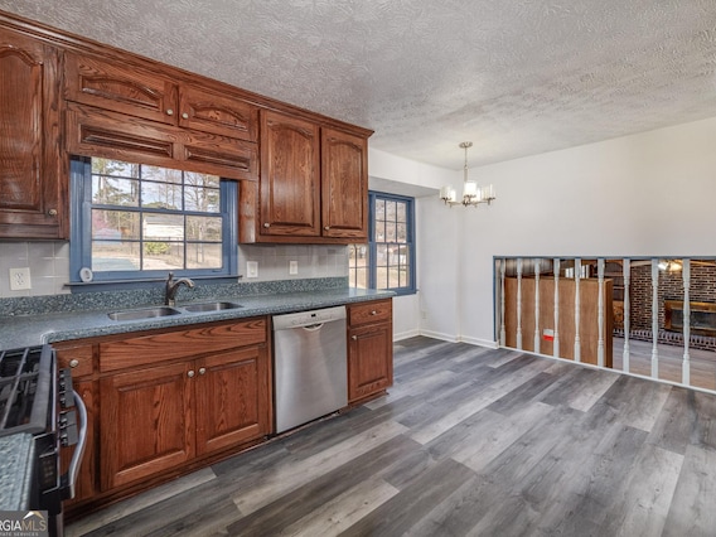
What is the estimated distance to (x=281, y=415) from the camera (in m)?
2.34

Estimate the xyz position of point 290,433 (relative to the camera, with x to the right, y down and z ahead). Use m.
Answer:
(-0.46, 1.14, 2.45)

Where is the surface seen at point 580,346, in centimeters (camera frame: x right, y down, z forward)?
(249, 87, 381)

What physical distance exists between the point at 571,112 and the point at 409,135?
4.56 ft

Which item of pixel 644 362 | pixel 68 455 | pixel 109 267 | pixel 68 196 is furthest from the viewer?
pixel 644 362

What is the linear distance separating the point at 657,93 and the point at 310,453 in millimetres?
3493

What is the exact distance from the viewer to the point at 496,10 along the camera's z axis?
1653mm

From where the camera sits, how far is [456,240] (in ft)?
15.4

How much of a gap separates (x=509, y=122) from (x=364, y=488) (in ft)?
9.93

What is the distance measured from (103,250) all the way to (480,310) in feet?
13.1

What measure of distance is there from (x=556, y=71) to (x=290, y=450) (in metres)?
2.96

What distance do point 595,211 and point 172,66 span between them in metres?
3.91

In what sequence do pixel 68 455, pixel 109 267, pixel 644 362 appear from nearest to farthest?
pixel 68 455 → pixel 109 267 → pixel 644 362

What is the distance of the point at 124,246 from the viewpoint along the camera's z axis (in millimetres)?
2367

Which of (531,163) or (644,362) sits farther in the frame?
(644,362)

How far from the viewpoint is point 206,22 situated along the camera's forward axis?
69.6 inches

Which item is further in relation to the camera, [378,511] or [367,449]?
[367,449]

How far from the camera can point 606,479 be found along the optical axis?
1.87 meters

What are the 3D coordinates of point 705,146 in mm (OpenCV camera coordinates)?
(2998, -1048, 2895)

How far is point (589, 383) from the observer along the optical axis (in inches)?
126

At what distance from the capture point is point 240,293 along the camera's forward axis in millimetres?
2773

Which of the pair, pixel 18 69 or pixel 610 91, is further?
pixel 610 91

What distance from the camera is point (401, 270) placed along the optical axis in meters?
5.03
